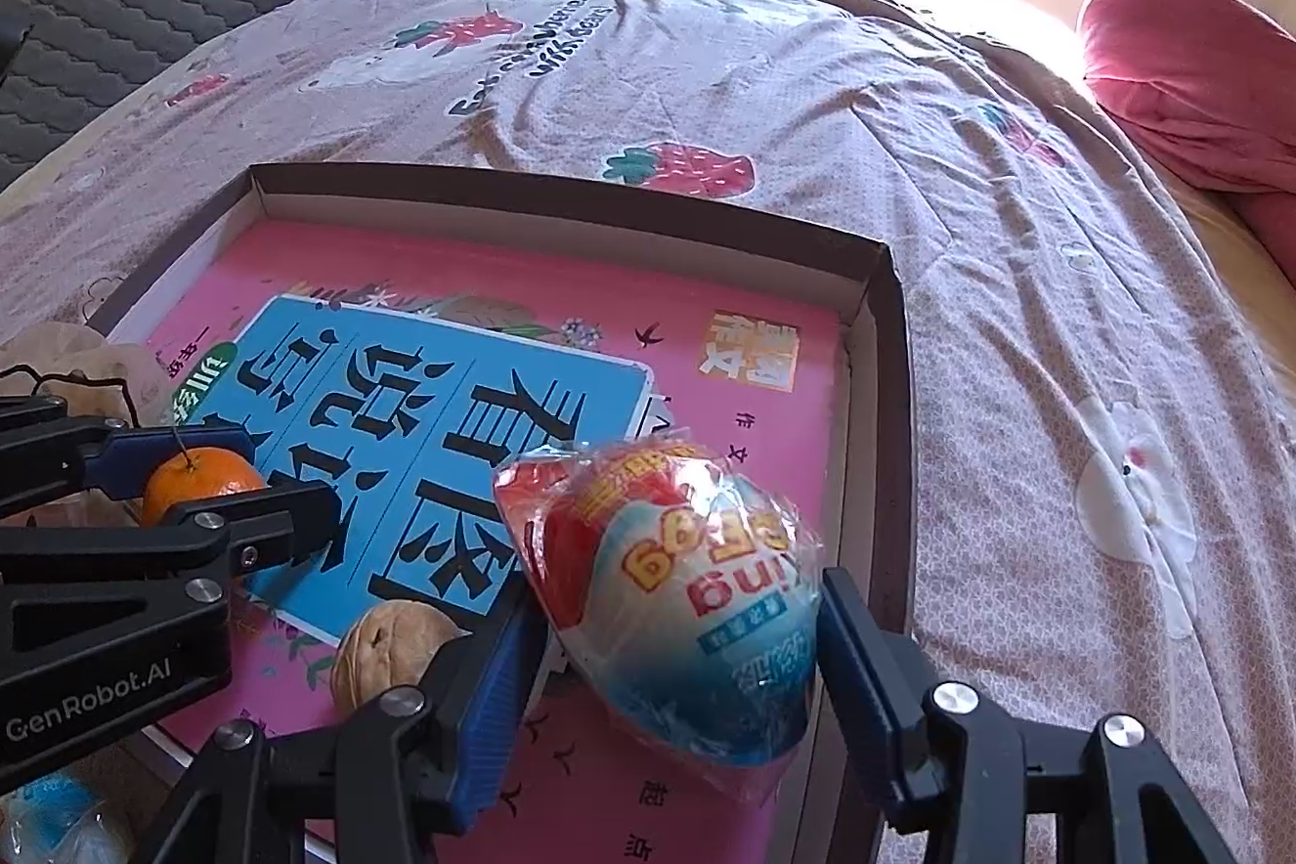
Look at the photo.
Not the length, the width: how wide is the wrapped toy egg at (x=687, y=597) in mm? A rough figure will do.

48 mm.

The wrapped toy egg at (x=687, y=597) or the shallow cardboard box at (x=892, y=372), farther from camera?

The shallow cardboard box.

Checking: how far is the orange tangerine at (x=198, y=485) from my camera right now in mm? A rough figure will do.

113 mm.

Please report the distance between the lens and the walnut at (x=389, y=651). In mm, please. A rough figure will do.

105 mm.

